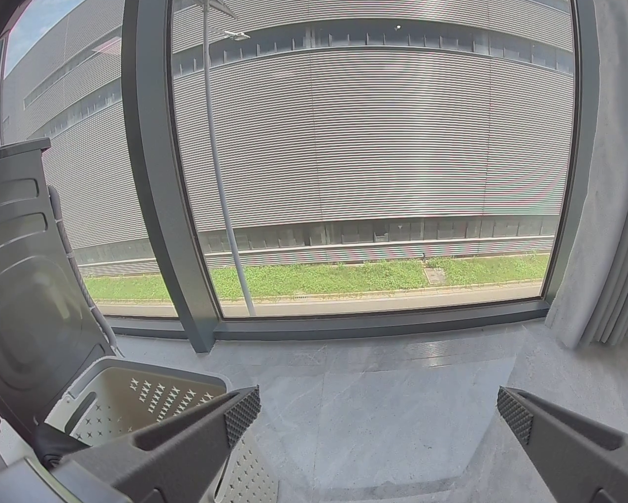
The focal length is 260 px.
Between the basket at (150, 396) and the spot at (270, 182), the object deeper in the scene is the spot at (270, 182).
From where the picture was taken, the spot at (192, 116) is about 79.7 centimetres away.
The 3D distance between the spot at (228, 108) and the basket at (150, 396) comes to 81.8 centimetres.
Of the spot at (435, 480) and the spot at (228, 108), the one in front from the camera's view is the spot at (435, 480).
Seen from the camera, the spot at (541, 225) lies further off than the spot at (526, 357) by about 9.9 centimetres.
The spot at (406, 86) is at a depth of 66.6 centimetres.
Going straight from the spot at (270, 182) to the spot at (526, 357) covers 107.2 centimetres.
